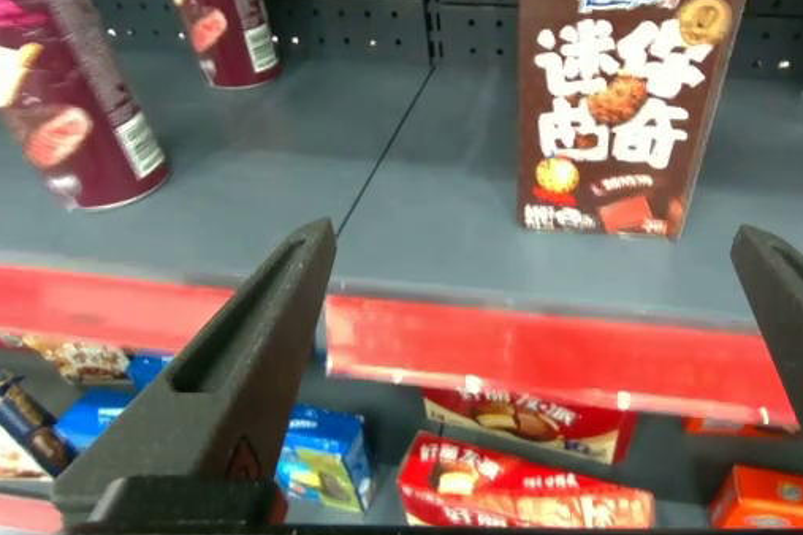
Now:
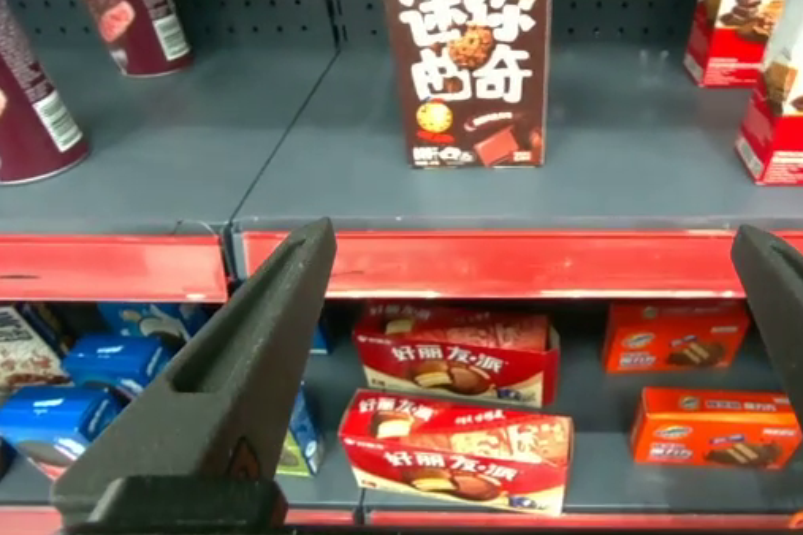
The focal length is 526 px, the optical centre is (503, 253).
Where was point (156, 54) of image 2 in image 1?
[244, 66]
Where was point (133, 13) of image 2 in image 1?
[226, 23]
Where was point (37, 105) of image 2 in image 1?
[120, 128]
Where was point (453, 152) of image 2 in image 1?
[571, 214]
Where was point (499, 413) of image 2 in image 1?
[572, 479]
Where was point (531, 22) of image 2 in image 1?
[699, 77]
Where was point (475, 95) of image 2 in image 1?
[612, 154]
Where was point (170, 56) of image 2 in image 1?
[258, 68]
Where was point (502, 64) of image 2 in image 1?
[652, 122]
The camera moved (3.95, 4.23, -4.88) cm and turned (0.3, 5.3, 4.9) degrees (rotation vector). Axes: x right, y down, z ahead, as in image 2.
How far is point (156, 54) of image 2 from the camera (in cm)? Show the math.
Same point in image 1: (244, 66)
Lens distortion: small
Without the rotation = (244, 66) rotated by (-0.3, -5.3, -4.9) degrees = (165, 85)
Parallax in y = 85 - 54 = 31 px
Pixels from centre = 85 - 253 = -168 px
Depth = (focal length * move down - pixels from centre * move ahead) / parallax = (526 * 4.23 - (-168) * (-4.88)) / 31 = (2224.98 - 819.84) / 31 = 1405.14 / 31 = 45.3 cm
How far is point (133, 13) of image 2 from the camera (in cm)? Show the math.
Same point in image 1: (226, 23)
Lens distortion: small
Without the rotation = (226, 23) rotated by (-0.3, -5.3, -4.9) degrees = (141, 41)
Parallax in y = 41 - 13 = 28 px
Pixels from centre = 41 - 253 = -212 px
Depth = (focal length * move down - pixels from centre * move ahead) / parallax = (526 * 4.23 - (-212) * (-4.88)) / 28 = (2224.98 - 1034.56) / 28 = 1190.42 / 28 = 42.5 cm
